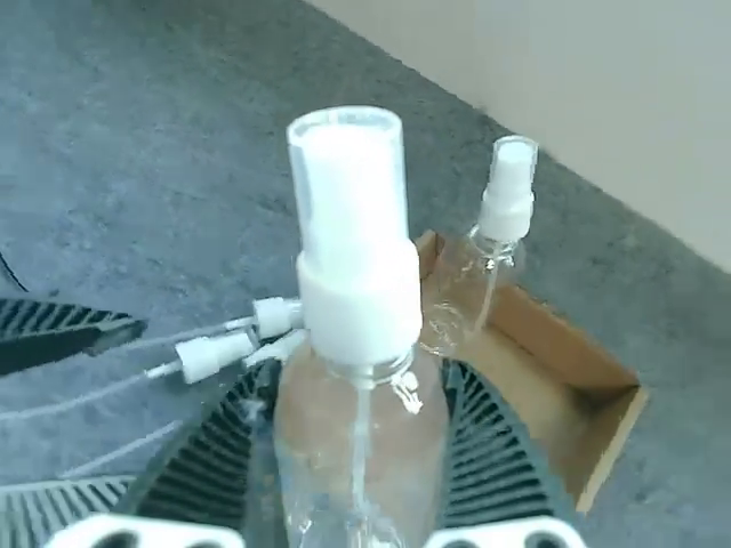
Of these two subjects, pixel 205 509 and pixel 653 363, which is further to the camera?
pixel 653 363

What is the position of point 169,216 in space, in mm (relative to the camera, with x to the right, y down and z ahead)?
(-139, -39, 343)

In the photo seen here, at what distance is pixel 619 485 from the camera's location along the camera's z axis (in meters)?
0.290

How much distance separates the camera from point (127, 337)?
158 mm

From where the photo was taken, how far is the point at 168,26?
45.6 cm

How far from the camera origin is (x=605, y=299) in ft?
1.177

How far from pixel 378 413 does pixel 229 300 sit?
0.762ft

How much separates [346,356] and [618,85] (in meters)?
0.356

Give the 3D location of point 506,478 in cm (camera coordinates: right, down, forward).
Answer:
(2.1, 3.4, 8.5)

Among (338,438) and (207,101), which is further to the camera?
(207,101)

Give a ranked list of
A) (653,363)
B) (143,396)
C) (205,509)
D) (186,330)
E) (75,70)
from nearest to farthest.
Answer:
(205,509) → (143,396) → (186,330) → (653,363) → (75,70)

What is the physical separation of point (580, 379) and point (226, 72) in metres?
0.361

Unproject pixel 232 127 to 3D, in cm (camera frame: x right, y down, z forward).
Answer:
(-11.2, -11.4, 39.8)

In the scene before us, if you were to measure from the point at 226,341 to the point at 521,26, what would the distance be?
313 mm

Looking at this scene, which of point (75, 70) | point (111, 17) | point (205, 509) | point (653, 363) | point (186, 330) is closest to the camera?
point (205, 509)

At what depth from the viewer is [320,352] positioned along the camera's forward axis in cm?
10.3

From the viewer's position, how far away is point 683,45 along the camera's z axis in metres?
0.329

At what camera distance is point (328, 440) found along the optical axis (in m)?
0.103

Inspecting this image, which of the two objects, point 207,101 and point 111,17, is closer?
point 207,101

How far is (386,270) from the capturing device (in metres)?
0.093

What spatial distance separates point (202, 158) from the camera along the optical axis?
1.233ft

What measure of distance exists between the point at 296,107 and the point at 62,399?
0.269m

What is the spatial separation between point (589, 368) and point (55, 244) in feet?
1.079
